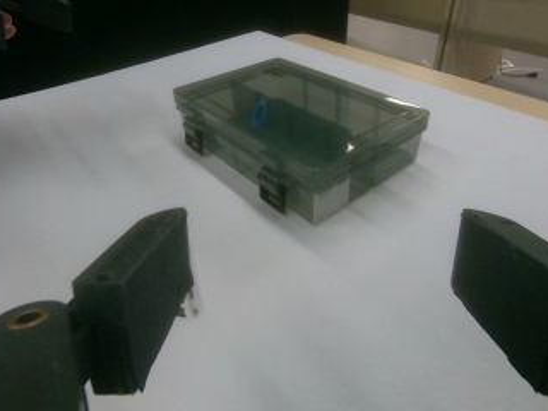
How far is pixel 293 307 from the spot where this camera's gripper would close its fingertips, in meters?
0.123

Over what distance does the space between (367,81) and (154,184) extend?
29.7cm

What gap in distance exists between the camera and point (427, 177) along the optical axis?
0.309 metres

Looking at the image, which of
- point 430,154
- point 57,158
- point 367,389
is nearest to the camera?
point 367,389

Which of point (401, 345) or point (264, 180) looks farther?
point (264, 180)

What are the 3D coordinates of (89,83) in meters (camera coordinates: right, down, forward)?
(-0.248, -0.166, 0.512)

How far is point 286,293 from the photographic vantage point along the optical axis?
23.0 centimetres

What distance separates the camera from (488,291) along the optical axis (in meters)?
0.085

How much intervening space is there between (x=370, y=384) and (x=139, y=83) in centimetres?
46.8

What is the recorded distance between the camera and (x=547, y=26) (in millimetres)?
1267

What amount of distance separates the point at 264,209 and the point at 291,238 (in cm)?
3.8

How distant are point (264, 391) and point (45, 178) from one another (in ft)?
0.921

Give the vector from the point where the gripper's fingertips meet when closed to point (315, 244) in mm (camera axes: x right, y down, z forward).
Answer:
(16, 20, 148)

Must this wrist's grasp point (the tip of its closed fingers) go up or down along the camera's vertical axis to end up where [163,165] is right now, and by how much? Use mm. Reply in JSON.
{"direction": "up", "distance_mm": 44}

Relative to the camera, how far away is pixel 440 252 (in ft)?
0.805

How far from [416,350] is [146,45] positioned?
40.67 inches

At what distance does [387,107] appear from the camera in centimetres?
32.6

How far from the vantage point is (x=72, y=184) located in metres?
0.334

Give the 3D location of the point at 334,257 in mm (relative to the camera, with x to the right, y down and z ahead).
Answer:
(41, 35, 249)

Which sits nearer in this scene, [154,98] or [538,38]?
[154,98]

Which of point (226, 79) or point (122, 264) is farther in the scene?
point (226, 79)

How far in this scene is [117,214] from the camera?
29.8 centimetres

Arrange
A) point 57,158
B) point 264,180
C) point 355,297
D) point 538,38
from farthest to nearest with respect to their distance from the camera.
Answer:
point 538,38
point 57,158
point 264,180
point 355,297

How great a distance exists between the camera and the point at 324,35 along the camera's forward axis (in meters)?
1.426

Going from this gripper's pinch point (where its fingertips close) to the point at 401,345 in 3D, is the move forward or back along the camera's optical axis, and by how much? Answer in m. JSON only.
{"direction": "forward", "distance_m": 0.087}

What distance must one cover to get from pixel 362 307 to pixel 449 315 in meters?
0.050

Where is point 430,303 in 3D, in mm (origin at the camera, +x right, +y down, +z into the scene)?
(93, 58, 217)
